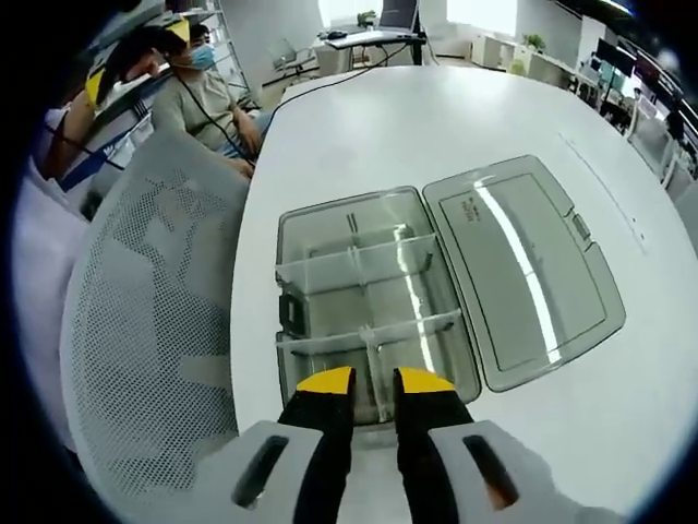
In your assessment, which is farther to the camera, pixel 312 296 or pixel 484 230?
pixel 312 296

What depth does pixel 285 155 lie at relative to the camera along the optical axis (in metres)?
0.308

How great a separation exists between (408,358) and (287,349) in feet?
0.285

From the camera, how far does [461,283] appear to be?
5.38 inches

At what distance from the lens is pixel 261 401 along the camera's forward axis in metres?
0.155

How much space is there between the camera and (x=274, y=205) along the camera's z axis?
10.09 inches

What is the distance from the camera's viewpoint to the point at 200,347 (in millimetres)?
183

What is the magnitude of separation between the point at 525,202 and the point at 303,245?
19.5 cm

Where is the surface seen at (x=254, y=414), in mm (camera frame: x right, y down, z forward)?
(-95, 126, 149)

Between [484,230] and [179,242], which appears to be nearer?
[484,230]

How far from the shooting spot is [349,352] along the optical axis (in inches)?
6.52

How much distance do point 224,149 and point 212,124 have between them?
134 millimetres

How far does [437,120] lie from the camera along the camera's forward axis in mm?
312

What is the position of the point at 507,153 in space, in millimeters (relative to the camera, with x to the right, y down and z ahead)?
(207, -165, 261)

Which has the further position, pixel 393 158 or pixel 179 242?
pixel 393 158

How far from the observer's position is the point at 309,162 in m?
0.289

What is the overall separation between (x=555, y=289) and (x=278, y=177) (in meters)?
0.327

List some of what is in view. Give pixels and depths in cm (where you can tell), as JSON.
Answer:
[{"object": "clear compartment box", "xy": [371, 317]}, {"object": "white table", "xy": [437, 120], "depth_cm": 31.2}]
